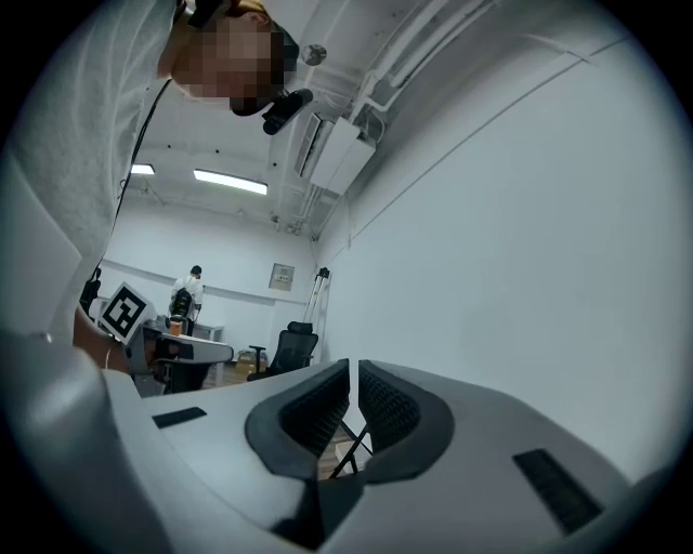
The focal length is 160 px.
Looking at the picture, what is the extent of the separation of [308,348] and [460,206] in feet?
6.997

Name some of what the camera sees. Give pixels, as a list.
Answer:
- person (186,298)

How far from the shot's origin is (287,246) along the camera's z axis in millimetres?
3693

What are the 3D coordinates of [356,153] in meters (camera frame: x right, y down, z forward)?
(0.093, -1.441, 1.617)

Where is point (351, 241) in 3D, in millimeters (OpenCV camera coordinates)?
(36, -484, 2149)

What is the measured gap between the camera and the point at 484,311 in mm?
585

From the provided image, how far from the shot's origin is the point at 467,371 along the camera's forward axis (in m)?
0.581

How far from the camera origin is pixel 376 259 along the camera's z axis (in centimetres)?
149.8

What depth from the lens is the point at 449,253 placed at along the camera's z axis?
0.810 metres

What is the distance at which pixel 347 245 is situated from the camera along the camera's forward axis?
2.246 m

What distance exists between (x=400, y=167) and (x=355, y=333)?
170.3 centimetres

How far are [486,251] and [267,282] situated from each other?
363.8 cm

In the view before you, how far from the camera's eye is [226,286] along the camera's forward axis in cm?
300.1

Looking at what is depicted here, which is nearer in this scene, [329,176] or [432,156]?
[432,156]

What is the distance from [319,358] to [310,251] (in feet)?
8.073

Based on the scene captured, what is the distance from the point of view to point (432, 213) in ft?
3.173

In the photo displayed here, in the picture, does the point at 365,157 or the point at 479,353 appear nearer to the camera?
the point at 479,353

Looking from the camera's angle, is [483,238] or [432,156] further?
[432,156]
